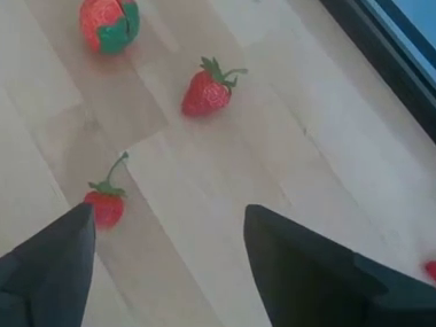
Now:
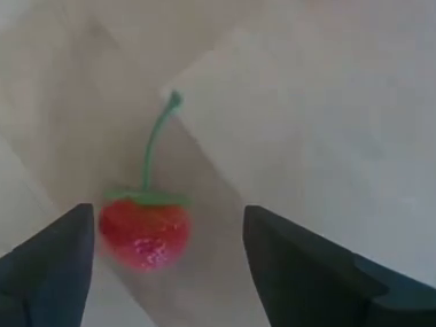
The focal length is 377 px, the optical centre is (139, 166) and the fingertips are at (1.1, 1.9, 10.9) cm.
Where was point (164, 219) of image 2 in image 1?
[111, 202]
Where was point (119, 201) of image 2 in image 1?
[92, 191]
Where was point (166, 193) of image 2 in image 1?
[113, 187]
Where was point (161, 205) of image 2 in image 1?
[110, 194]
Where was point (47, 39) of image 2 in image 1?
[74, 122]
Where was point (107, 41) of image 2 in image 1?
[99, 128]
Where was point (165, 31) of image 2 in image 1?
[126, 128]
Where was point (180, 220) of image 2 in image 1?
[119, 205]
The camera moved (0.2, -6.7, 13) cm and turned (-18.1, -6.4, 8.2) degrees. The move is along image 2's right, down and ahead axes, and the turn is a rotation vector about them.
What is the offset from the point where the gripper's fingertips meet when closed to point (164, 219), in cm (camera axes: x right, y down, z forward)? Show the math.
In image 1: (111, 202)
Lens distortion: small
Corrected for the turn = (111, 202) rotated by (18.1, 6.4, -8.2) degrees = (150, 82)
Parallax in y = 82 - 219 = -137 px
Pixels from centre = 82 - 166 = -84 px
Depth = (focal length * move down - pixels from centre * move ahead) / parallax = (377 * (-6.7) - (-84) * 13) / (-137) = (-2525.9 - (-1092)) / (-137) = -1433.9 / (-137) = 10.5 cm
Right of the camera = (x - centre x) * depth / focal length = (164 - 139) * 10.5 / 377 = 0.7 cm
Down from the camera = (y - centre y) * depth / focal length = (219 - 166) * 10.5 / 377 = 1.5 cm
From the fingertips = (right, down, depth) - fingertips = (0.7, 1.5, 10.5) - (1.1, 1.9, 10.9) = (-0.4, -0.4, -0.4) cm
Between the fingers? yes
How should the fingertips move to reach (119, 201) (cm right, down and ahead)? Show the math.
In image 1: (92, 191)
Lens distortion: small
Corrected for the turn = (92, 191) rotated by (18.1, 6.4, -8.2) degrees = (129, 74)
Parallax in y = 74 - 201 = -127 px
Pixels from centre = 74 - 166 = -92 px
Depth = (focal length * move down - pixels from centre * move ahead) / parallax = (377 * (-6.7) - (-92) * 13) / (-127) = (-2525.9 - (-1196)) / (-127) = -1329.9 / (-127) = 10.5 cm
Right of the camera = (x - centre x) * depth / focal length = (119 - 139) * 10.5 / 377 = -0.6 cm
Down from the camera = (y - centre y) * depth / focal length = (201 - 166) * 10.5 / 377 = 1.0 cm
From the fingertips = (right, down, depth) - fingertips = (-0.6, 1.0, 10.5) - (1.1, 1.9, 10.9) = (-1.7, -0.9, -0.4) cm
Between the fingers? yes
